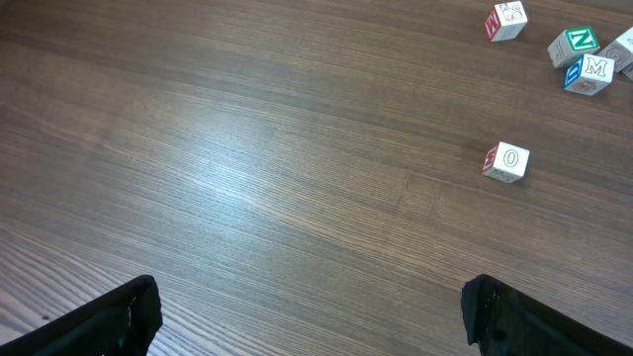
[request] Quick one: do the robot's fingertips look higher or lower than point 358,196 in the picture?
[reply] lower
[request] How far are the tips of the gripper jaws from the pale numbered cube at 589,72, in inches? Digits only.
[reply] 16.8
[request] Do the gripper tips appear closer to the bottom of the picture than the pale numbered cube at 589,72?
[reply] yes
